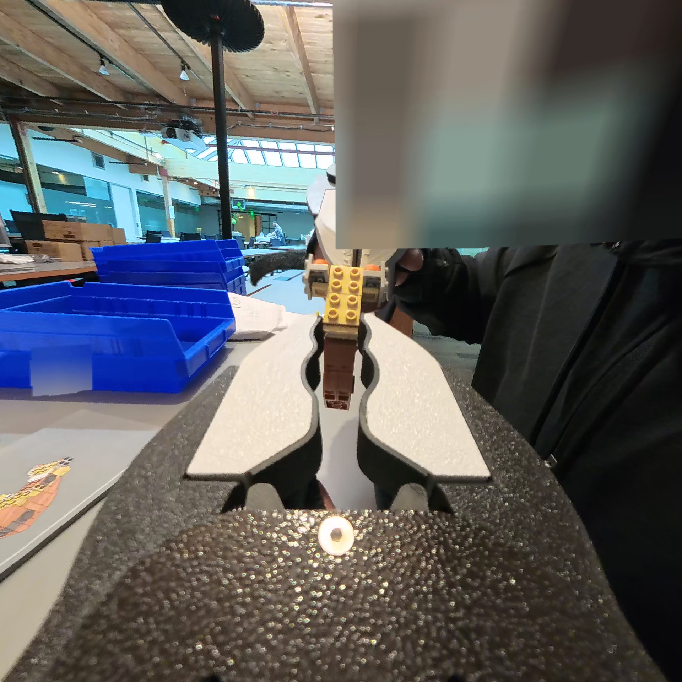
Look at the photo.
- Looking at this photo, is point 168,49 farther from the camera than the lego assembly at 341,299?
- Yes
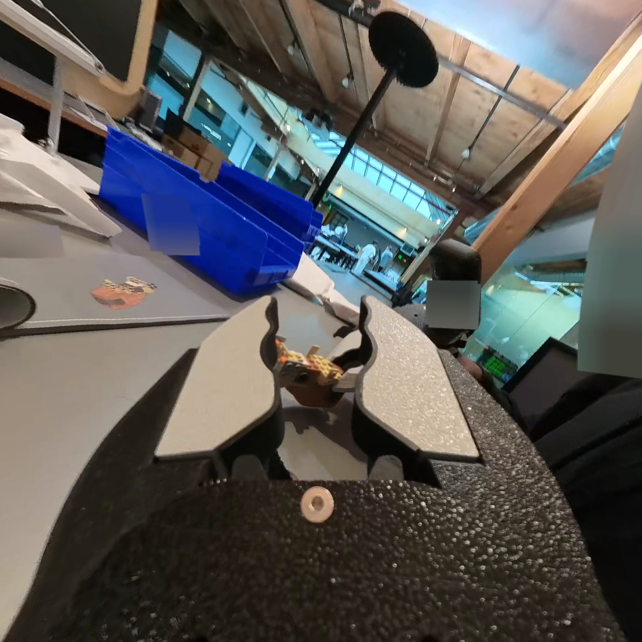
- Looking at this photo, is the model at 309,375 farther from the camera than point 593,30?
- No
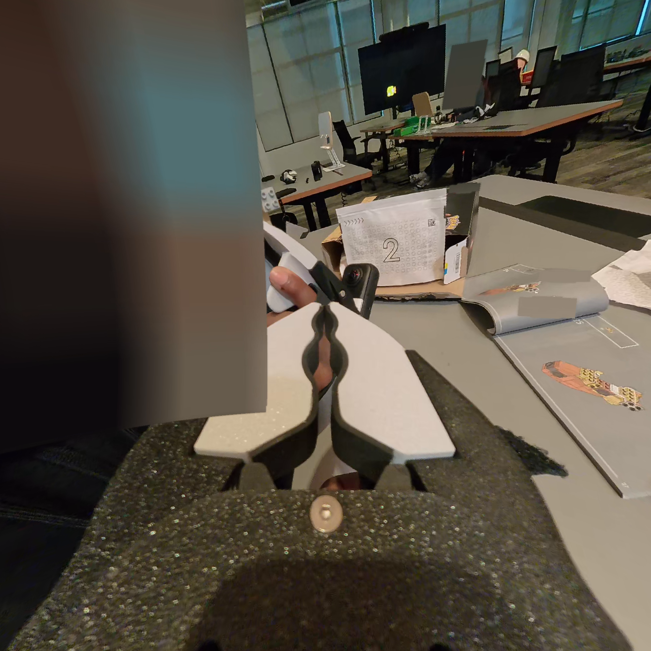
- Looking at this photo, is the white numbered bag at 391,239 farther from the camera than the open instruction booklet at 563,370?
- Yes
